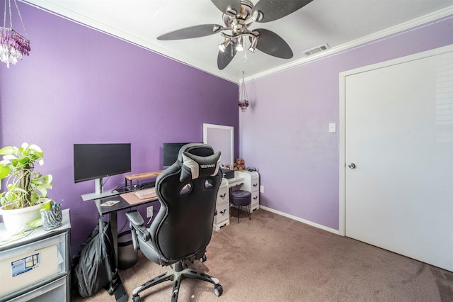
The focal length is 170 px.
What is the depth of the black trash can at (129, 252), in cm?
175.4
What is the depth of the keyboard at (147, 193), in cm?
173.6
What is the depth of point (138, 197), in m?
1.648
